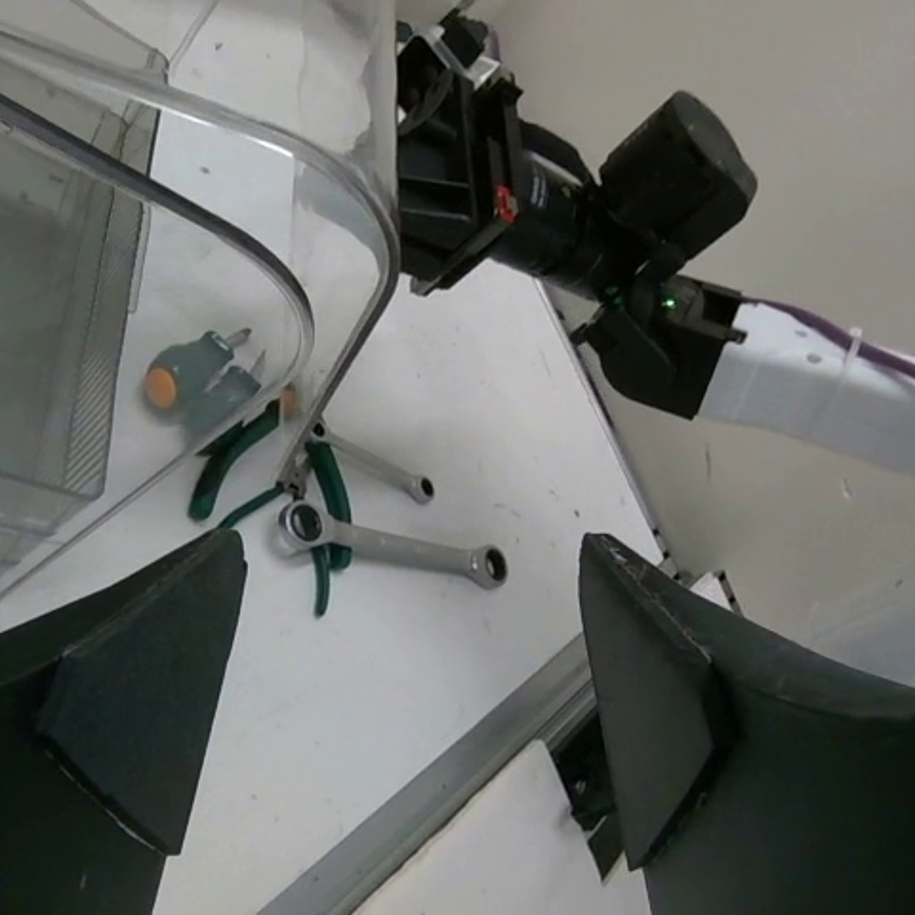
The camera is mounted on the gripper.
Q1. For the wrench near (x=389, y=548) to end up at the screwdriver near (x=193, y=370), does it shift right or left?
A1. left

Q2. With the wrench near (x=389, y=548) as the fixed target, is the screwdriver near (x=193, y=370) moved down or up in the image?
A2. down

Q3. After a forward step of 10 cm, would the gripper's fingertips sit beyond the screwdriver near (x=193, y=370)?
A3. nope

